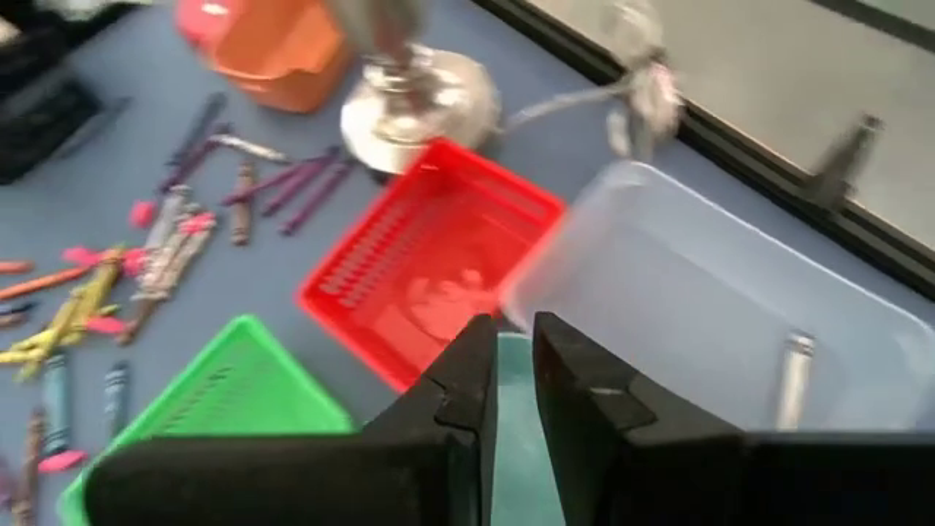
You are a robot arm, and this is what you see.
Q1. The red tray at x=414, y=272 — how wide is it in reality, in centimetres? Number only.
A1. 15.1

Q2. The red tray at x=414, y=272 is how far from the camera, in centimetres? Number only.
A2. 35.7

